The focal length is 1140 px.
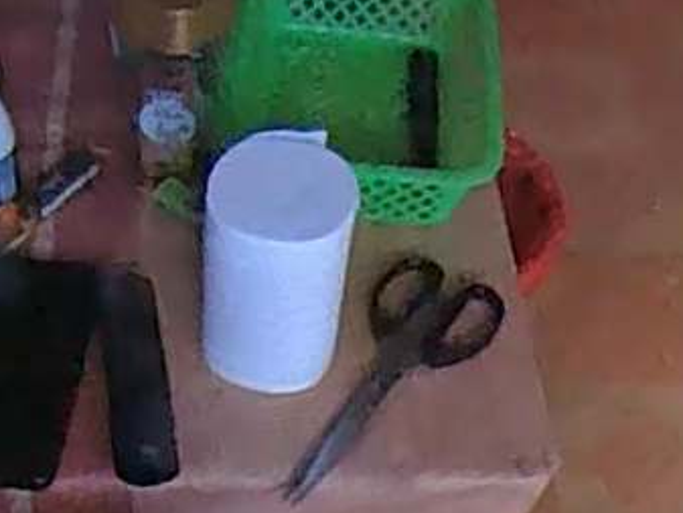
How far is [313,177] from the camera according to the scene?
595 millimetres

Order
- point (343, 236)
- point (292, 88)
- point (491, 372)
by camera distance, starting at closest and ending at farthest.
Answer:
point (343, 236) < point (491, 372) < point (292, 88)

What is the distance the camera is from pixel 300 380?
663 millimetres

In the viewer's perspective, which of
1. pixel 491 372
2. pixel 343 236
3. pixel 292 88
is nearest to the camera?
pixel 343 236

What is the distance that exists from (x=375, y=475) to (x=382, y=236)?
0.193 meters

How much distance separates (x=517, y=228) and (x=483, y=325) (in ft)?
1.169

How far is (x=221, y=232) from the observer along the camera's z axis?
0.579 meters

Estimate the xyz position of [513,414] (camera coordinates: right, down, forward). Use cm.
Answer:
(10.5, 9.8, 70.6)

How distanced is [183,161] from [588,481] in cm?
63.3

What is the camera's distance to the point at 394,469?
63.9 centimetres

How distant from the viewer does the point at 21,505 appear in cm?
60.9

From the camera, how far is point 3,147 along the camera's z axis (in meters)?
0.714

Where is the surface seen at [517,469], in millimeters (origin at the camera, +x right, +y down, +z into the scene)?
(100, 122, 653)

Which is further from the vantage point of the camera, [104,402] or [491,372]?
[491,372]

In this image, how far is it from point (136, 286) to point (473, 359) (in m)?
0.209

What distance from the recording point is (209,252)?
595mm

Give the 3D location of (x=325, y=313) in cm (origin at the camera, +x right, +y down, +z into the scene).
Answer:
(-0.9, 3.2, 62.8)

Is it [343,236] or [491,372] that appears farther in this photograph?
[491,372]

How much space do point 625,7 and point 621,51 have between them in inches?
3.07

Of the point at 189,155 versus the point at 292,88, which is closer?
the point at 189,155

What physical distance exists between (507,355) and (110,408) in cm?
25.2

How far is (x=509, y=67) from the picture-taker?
5.519 ft

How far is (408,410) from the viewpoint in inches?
26.13
